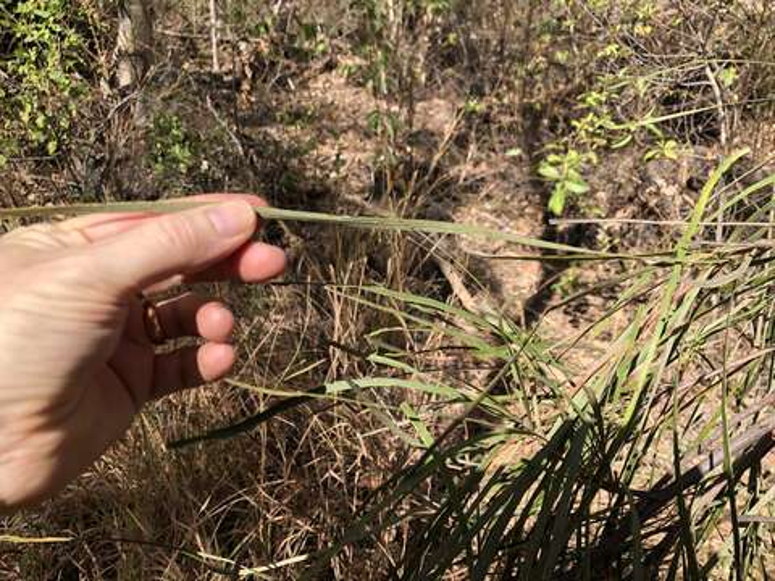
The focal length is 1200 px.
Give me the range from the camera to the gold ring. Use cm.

around 43.1 cm

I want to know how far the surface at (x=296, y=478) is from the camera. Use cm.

around 60.0 cm

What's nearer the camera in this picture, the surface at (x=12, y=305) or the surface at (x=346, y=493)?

the surface at (x=12, y=305)

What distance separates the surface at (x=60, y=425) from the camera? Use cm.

around 39.6 cm

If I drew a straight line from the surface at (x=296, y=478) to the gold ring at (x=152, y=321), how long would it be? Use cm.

around 19.2 cm

